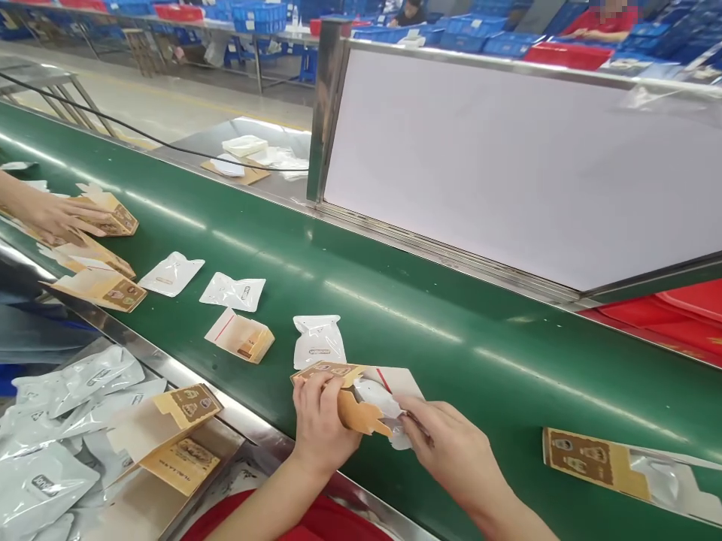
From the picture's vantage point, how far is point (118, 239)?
56.4 cm

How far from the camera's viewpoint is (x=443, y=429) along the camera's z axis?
0.26 m

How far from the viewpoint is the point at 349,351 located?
523 mm

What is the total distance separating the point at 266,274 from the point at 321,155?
426 mm

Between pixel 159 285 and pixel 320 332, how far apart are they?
0.41 metres

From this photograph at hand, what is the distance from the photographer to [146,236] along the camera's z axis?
1.979 ft

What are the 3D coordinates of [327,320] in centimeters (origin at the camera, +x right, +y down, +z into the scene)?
(-7.0, 14.2, 50.2)

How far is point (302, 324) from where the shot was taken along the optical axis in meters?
0.49

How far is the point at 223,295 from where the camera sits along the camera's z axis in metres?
0.49

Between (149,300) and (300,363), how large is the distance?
1.327ft

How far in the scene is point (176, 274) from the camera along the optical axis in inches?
19.61

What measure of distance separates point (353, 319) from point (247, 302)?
0.25m

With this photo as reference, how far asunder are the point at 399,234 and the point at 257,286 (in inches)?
18.16

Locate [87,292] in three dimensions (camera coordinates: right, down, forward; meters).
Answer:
(-0.501, 0.055, 0.331)

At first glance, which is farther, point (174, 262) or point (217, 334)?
point (174, 262)

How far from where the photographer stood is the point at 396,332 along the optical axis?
0.58 meters

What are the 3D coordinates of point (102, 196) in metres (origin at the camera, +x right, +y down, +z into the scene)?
(-0.642, -0.254, 0.464)

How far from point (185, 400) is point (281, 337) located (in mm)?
209

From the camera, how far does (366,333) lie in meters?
0.56
